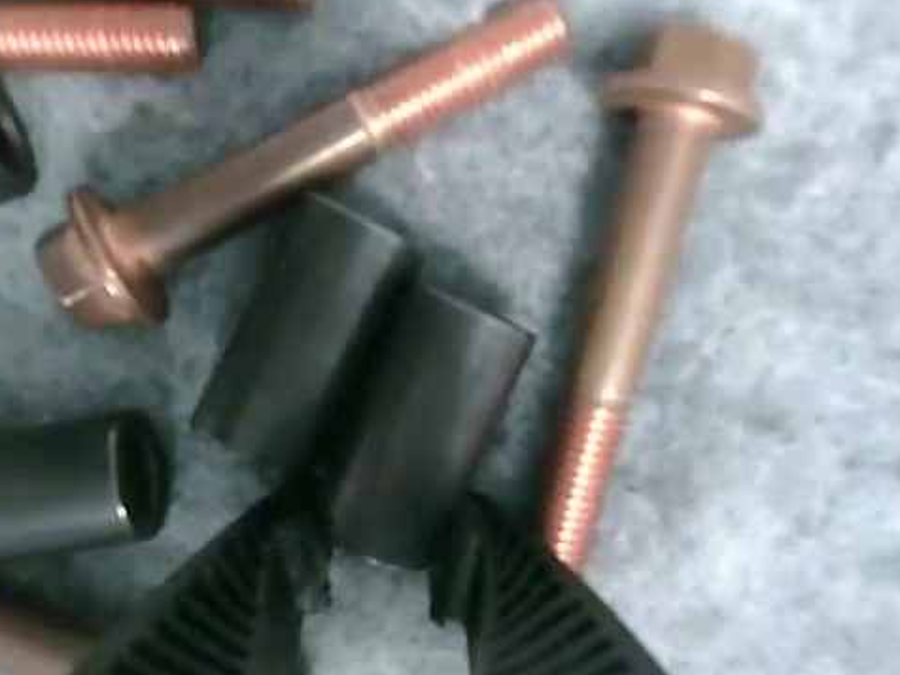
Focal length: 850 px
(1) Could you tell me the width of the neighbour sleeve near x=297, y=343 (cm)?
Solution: approximately 1.7 cm
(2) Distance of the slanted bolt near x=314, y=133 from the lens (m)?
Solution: approximately 0.117 m
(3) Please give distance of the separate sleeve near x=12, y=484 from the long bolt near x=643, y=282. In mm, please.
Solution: approximately 90 mm
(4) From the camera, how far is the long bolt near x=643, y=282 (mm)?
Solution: approximately 117 mm
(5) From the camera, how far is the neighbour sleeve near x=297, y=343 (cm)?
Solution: approximately 11.4 cm
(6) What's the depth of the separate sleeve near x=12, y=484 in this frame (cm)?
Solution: approximately 11.5 cm
